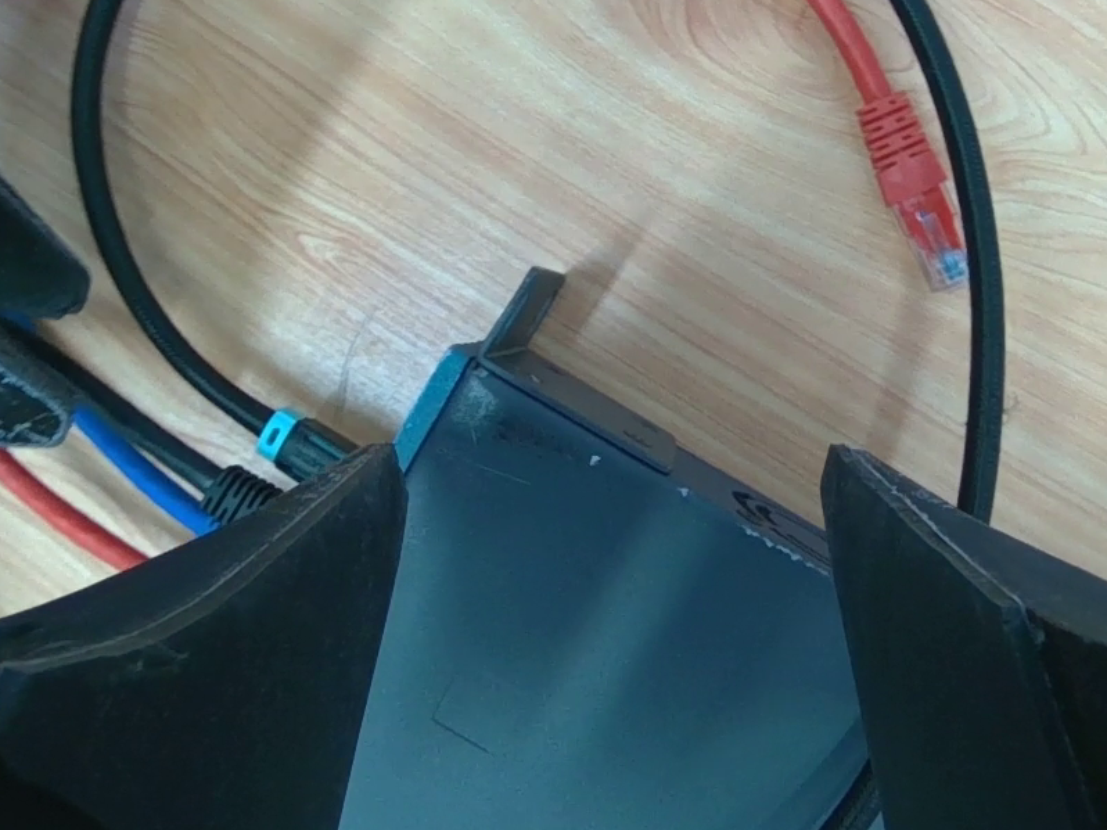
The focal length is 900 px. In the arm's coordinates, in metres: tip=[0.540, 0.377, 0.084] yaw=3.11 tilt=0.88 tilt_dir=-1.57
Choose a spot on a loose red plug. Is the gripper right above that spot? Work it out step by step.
Loose red plug: at (908, 184)
Spot straight below the gripper: (613, 462)
Gap right in the image ≈ 0.061 m
Gap up in the image ≈ 0.055 m
Image right, in the arm's axes = (cos(yaw), sin(yaw)) = (cos(3.11), sin(3.11)) = (-1.000, 0.032)
Image up, in the arm's axes = (-sin(yaw), cos(yaw)) = (-0.032, -1.000)
Move = gap right × image right + gap up × image up = 0.061 × (-1.000, 0.032) + 0.055 × (-0.032, -1.000) = (-0.063, -0.053) m
New position = tip + move = (0.540, 0.377) + (-0.063, -0.053) = (0.477, 0.324) m
Distance to move = √((-0.063)² + (-0.053)²) = 0.082 m
Lined up (within 0.02 m)? 0.082 ≥ 0.02, so no
